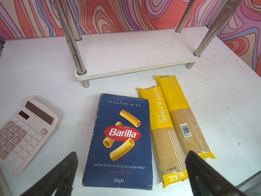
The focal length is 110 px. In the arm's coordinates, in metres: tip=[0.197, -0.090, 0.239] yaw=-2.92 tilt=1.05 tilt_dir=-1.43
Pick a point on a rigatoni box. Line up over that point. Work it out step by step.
Rigatoni box: pixel (119, 135)
Spot straight below the gripper: (119, 168)
Offset right in the image ≈ -0.004 m
Offset up in the image ≈ 0.060 m
Image right, in the arm's axes = (cos(yaw), sin(yaw)) = (cos(-2.92), sin(-2.92)) = (-0.976, -0.220)
Image up, in the arm's axes = (-sin(yaw), cos(yaw)) = (0.220, -0.976)
Move = offset right · image right + offset up · image up = -0.004 · (-0.976, -0.220) + 0.060 · (0.220, -0.976) = (0.017, -0.058) m
Goal = tip + move = (0.197, -0.090) + (0.017, -0.058) = (0.214, -0.148) m
Length of the move = √(0.017² + (-0.058)²) = 0.060 m
Lined up before the move (within 0.02 m)? 0.060 ≥ 0.02, so no
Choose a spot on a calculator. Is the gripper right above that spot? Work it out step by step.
Calculator: pixel (20, 134)
Spot straight below the gripper: (119, 168)
Offset right in the image ≈ -0.250 m
Offset up in the image ≈ 0.072 m
Image right, in the arm's axes = (cos(yaw), sin(yaw)) = (cos(-2.92), sin(-2.92)) = (-0.976, -0.220)
Image up, in the arm's axes = (-sin(yaw), cos(yaw)) = (0.220, -0.976)
Move = offset right · image right + offset up · image up = -0.250 · (-0.976, -0.220) + 0.072 · (0.220, -0.976) = (0.260, -0.015) m
Goal = tip + move = (0.197, -0.090) + (0.260, -0.015) = (0.457, -0.105) m
Length of the move = √(0.260² + (-0.015)²) = 0.260 m
Lined up (within 0.02 m)? 0.260 ≥ 0.02, so no
